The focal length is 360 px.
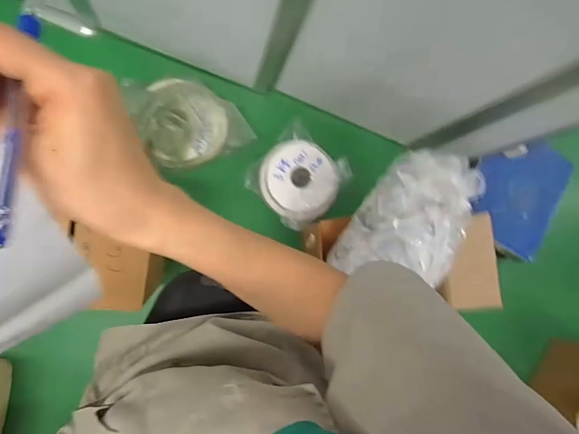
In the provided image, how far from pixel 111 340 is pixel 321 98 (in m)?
1.262

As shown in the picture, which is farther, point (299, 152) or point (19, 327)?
point (299, 152)

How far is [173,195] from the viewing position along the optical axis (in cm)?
21.2

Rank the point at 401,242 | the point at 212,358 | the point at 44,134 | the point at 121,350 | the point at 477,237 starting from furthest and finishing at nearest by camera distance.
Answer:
the point at 477,237
the point at 401,242
the point at 121,350
the point at 212,358
the point at 44,134

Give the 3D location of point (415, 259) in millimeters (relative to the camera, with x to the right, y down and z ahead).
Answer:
(360, 122, 1056)

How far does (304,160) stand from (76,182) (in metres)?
1.276

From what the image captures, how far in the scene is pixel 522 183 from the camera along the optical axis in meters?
1.560

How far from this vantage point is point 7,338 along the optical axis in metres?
0.291

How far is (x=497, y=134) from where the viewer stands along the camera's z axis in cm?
143.3

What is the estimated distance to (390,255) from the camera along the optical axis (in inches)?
42.48

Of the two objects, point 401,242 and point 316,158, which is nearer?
point 401,242

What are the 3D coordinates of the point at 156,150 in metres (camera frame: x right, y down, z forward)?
(-0.477, -0.240, 1.244)

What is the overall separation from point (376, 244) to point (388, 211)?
0.112 meters

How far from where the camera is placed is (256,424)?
19.7 centimetres

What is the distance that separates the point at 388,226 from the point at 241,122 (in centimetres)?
72.6

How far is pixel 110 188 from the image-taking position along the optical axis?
0.589 ft

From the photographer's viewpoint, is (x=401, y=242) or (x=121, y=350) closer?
(x=121, y=350)

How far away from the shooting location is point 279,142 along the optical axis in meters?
1.591

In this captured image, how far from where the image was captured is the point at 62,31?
114.8 cm

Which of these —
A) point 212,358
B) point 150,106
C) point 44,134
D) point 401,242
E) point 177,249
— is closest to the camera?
point 44,134

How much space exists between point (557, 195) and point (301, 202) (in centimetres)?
110.9

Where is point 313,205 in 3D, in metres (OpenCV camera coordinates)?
(0.090, -0.045, 1.409)

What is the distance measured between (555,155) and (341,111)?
0.831 metres
